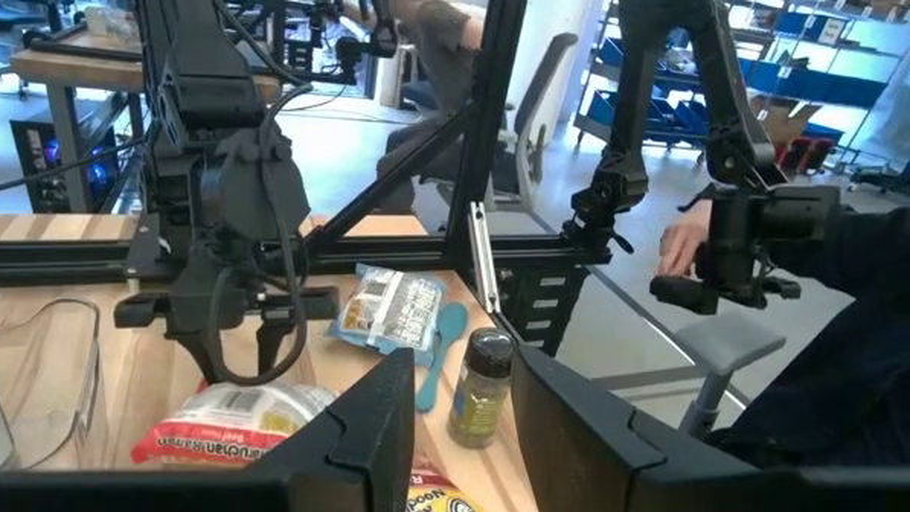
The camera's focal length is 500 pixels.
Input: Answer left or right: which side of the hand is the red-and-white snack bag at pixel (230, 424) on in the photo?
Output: left
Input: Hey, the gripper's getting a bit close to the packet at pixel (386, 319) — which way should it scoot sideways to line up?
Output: left
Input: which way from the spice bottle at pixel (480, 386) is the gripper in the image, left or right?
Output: left
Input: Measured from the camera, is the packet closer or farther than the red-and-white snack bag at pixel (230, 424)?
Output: farther
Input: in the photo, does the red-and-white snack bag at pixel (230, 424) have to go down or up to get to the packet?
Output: up
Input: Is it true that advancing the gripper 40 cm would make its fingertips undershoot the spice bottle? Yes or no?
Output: no
